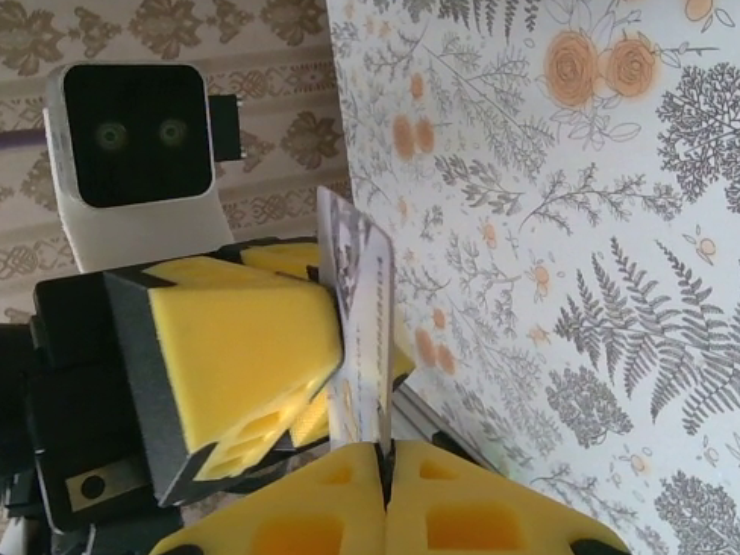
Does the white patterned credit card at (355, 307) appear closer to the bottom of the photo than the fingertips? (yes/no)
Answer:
No
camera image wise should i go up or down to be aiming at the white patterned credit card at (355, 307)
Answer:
Up
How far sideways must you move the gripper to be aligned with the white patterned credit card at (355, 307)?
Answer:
Left 0.5 cm
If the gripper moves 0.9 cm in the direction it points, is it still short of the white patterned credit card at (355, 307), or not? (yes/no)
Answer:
Yes
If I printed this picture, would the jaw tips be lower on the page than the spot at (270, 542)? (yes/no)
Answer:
No
